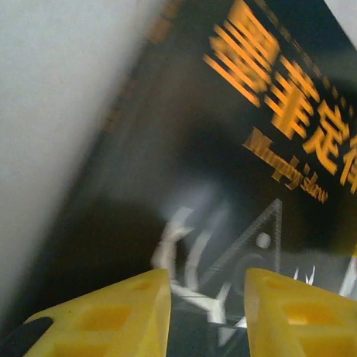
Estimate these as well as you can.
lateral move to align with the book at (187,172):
Left 0.7 centimeters.
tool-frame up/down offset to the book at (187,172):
Up 2.6 centimeters.
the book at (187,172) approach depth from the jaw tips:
2.3 centimeters.
